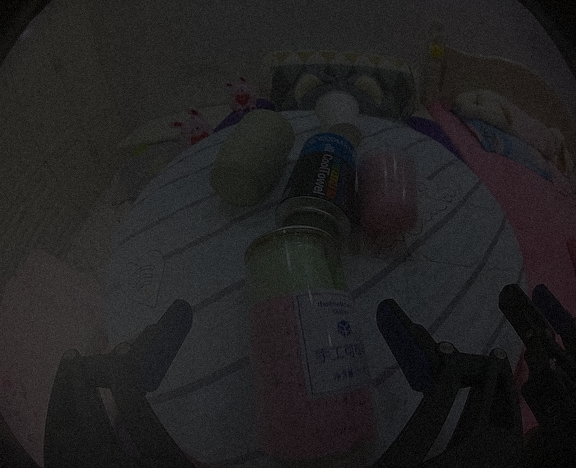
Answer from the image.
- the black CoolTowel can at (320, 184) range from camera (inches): 6.5
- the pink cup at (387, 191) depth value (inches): 6.6
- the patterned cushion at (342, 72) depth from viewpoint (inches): 29.0
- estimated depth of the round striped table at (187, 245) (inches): 8.3
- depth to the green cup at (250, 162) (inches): 8.0
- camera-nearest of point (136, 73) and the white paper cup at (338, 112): white paper cup at (338, 112)
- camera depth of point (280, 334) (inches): 3.9
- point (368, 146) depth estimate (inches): 11.8
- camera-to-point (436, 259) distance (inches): 6.9
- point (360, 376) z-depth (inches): 3.3
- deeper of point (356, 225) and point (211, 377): point (356, 225)
